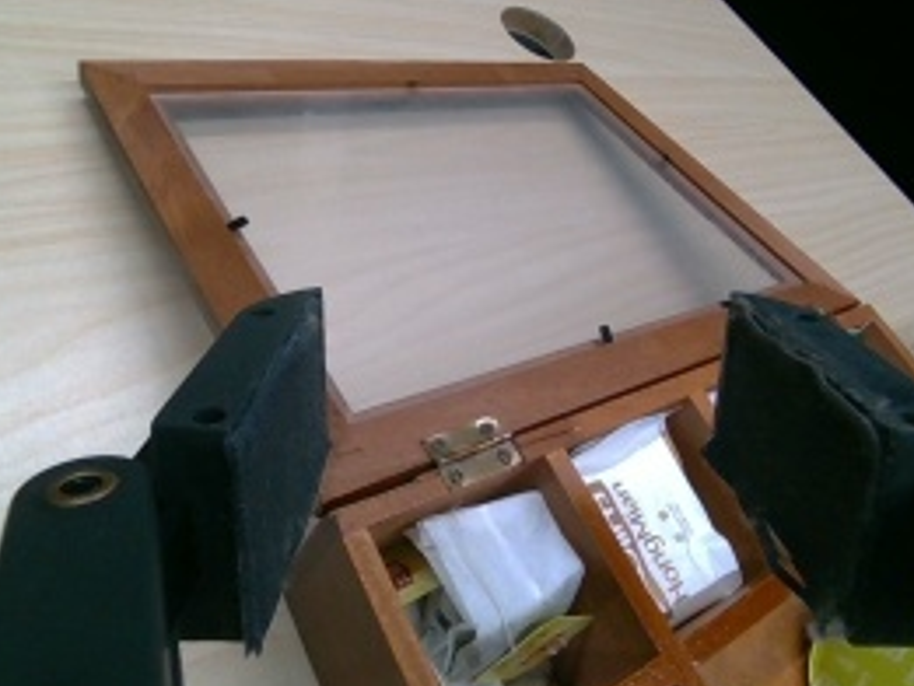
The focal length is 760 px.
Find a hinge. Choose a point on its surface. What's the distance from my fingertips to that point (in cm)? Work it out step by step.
Where the fingertips would meet: at (526, 361), depth ~ 11.4 cm
Hinge: at (474, 449), depth ~ 19.6 cm
Ahead = object depth - fingertip depth = 19.6 - 11.4 = 8.2 cm
Right of the fingertips ~ -0.6 cm
Down from the fingertips ~ 2.8 cm
Distance = sqrt(ahead**2 + right**2 + down**2) = sqrt(8.2**2 + (-0.6)**2 + 2.8**2) = 8.7 cm
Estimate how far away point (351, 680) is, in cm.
17.7
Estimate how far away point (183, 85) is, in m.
0.283
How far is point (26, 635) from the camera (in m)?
0.051
